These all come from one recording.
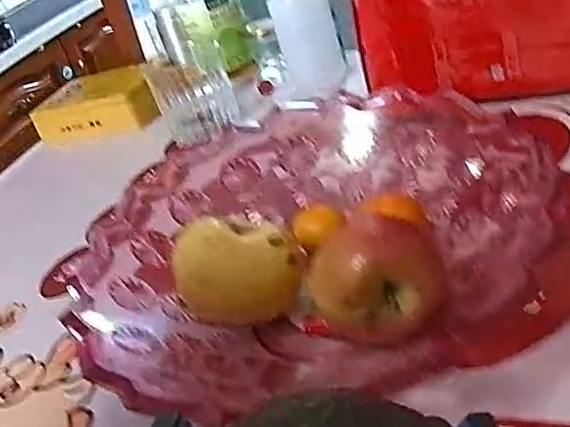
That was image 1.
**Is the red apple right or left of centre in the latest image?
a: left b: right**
b

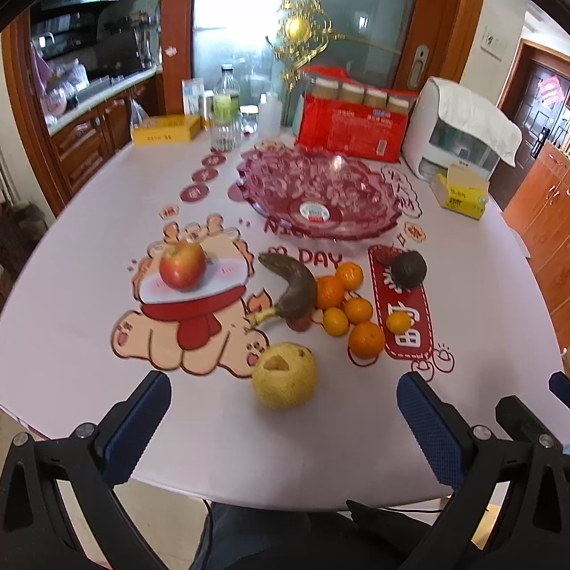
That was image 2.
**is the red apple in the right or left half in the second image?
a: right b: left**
b

